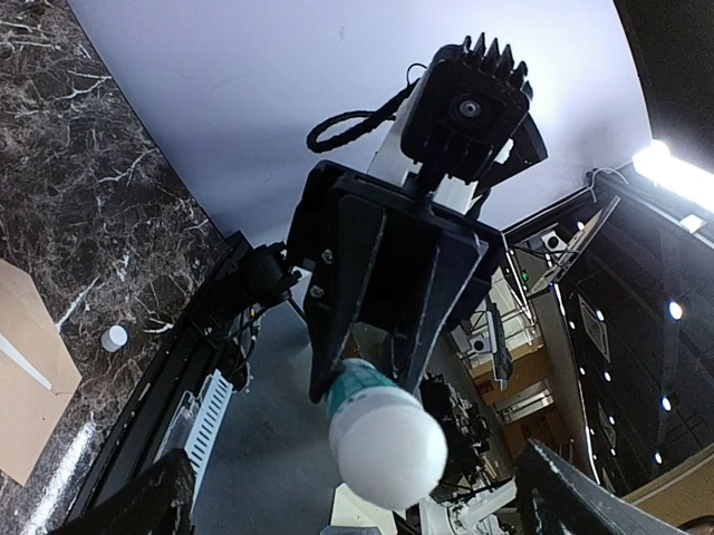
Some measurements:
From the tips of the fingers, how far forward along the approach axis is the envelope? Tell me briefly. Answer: Around 5.1 inches forward.
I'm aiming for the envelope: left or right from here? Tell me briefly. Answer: Left, judging by the image.
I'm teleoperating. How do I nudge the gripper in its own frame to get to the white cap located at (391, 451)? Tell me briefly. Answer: Go 0.2 inches right, 1.2 inches up and 0.7 inches back.
